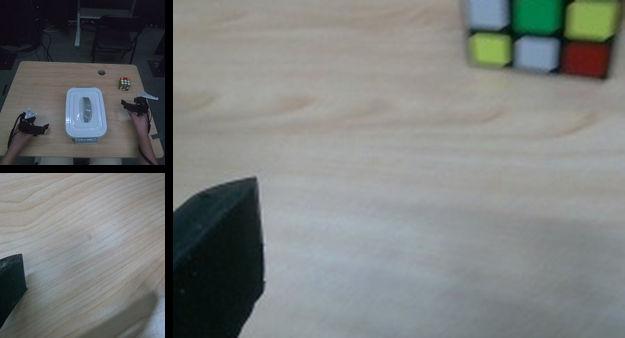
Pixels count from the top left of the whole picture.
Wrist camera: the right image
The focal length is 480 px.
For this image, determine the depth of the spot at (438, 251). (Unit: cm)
15.4 cm
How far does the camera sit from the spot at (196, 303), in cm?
7.2 cm
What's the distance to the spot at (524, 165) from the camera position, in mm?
167 mm
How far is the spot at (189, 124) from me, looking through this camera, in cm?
21.9 cm
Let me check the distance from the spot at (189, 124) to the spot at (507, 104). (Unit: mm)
141 mm
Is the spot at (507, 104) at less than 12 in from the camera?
yep
